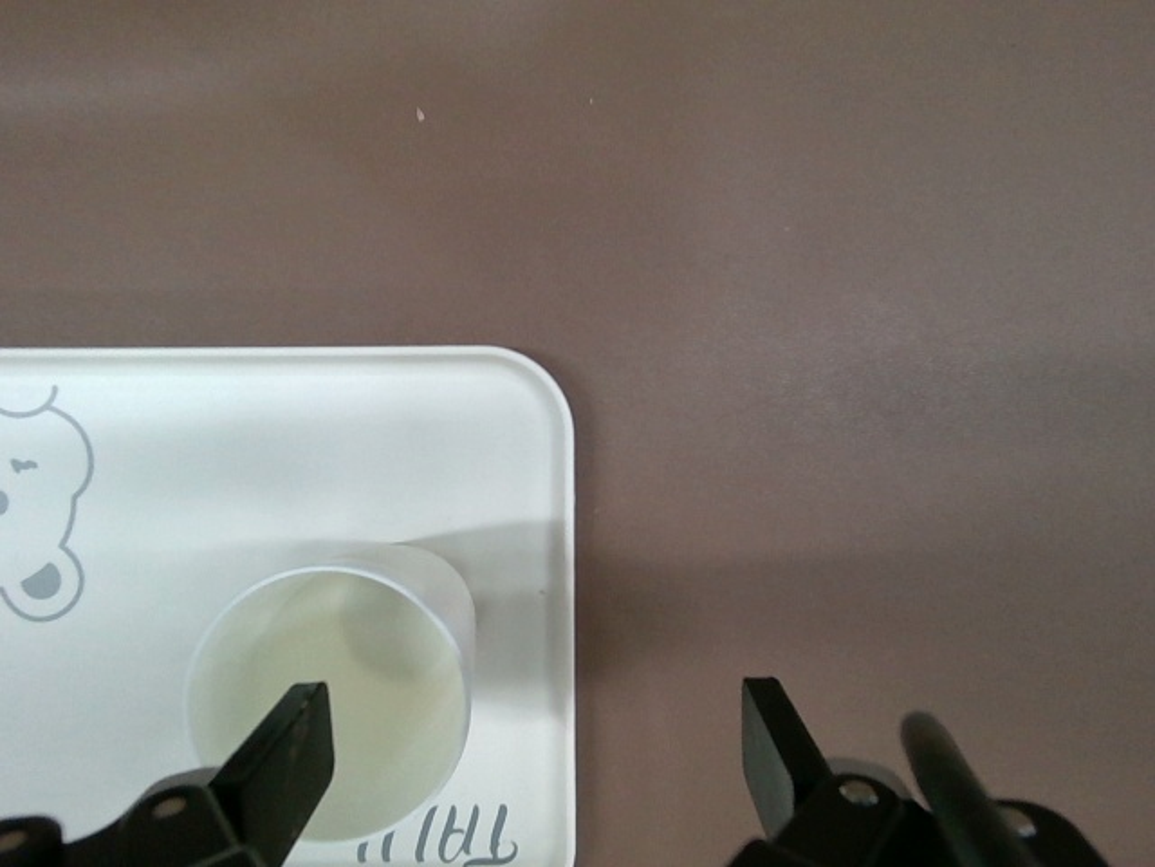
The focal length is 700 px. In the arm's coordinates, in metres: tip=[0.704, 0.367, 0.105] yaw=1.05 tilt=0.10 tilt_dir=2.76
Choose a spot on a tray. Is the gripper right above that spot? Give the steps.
Tray: pixel (273, 452)
Spot straight below the gripper: (554, 586)
Offset right in the picture ≈ -0.107 m
Offset up in the picture ≈ 0.053 m
Picture right, in the arm's axes = (cos(yaw), sin(yaw)) = (cos(1.05), sin(1.05)) = (0.498, 0.867)
Picture up, in the arm's axes = (-sin(yaw), cos(yaw)) = (-0.867, 0.498)
Move = offset right × picture right + offset up × picture up = -0.107 × (0.498, 0.867) + 0.053 × (-0.867, 0.498) = (-0.099, -0.066) m
Target = tip + move = (0.704, 0.367) + (-0.099, -0.066) = (0.605, 0.301) m
Distance to move = √((-0.099)² + (-0.066)²) = 0.119 m
Lined up (within 0.02 m)? 0.119 ≥ 0.02, so no
